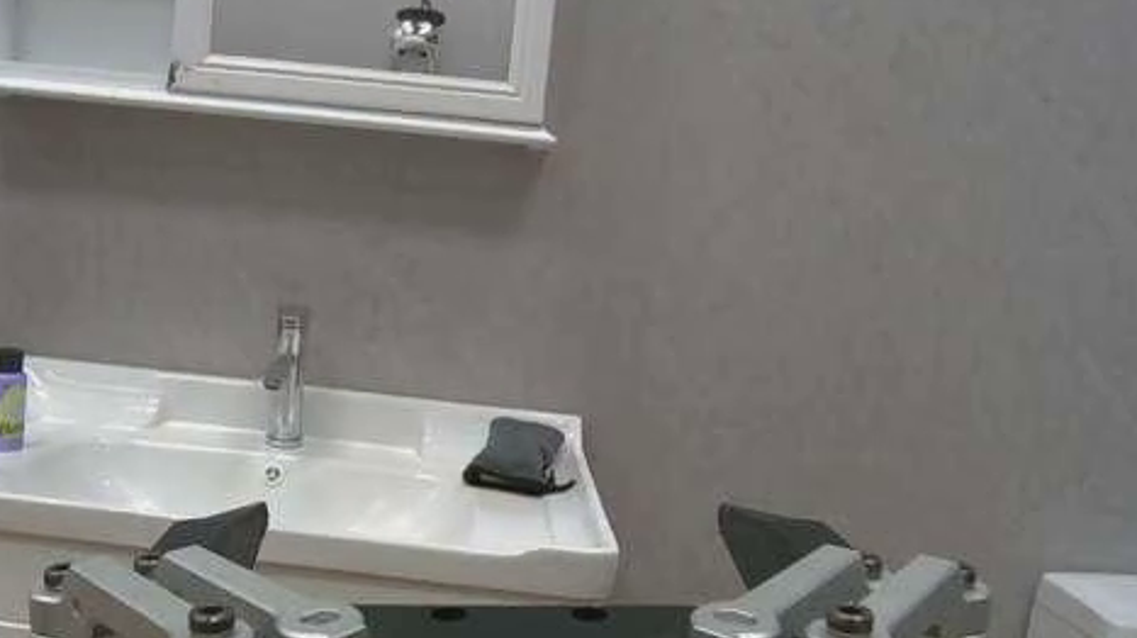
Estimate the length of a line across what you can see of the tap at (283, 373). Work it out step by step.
Real span ≈ 19.5 cm
Edge pixels: (279, 449), (287, 308)
Span in the image = √((287 − 279)² + (449 − 308)²) = 141 px
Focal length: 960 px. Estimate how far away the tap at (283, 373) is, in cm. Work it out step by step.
Depth = focal length × real span / span in the image = 960 × 19.5 / 141 = 132.8 cm
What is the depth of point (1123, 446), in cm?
133.8
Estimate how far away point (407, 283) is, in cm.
134.1
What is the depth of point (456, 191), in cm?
132.4
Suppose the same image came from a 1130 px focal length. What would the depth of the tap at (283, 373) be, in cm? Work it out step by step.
Depth = focal length × real span / span in the image = 1130 × 19.5 / 141 = 156.3 cm
